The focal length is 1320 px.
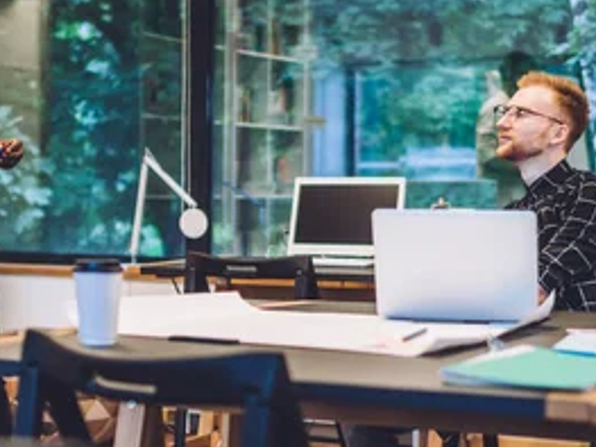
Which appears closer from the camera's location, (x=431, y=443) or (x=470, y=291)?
(x=470, y=291)

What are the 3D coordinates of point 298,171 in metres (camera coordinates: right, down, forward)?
(0.00, -0.24, 6.18)

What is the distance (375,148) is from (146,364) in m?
4.68

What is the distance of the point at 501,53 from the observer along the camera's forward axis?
5700 mm

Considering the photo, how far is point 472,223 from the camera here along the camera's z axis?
6.88 feet

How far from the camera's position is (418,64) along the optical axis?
5.93 m

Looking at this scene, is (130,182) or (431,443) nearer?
(431,443)

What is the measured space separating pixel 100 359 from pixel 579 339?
74cm

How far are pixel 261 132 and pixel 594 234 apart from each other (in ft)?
11.6

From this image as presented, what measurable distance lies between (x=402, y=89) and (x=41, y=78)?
6.20 ft

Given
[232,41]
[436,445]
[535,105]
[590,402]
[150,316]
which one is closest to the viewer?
[590,402]

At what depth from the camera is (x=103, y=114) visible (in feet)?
21.4

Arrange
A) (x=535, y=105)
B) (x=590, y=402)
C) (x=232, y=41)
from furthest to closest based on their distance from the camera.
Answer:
1. (x=232, y=41)
2. (x=535, y=105)
3. (x=590, y=402)

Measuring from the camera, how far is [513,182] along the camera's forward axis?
5.73 meters

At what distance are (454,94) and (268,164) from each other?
37.6 inches

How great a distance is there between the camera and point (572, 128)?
305cm

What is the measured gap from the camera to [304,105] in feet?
20.4

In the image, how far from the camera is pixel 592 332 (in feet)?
6.79

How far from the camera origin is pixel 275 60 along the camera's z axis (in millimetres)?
6239

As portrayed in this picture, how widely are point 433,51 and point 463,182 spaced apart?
60 centimetres

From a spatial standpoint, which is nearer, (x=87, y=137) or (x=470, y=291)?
(x=470, y=291)

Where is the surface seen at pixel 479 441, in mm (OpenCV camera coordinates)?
(687, 826, 5017)

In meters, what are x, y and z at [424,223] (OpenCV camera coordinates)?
(0.20, 0.00, 2.12)
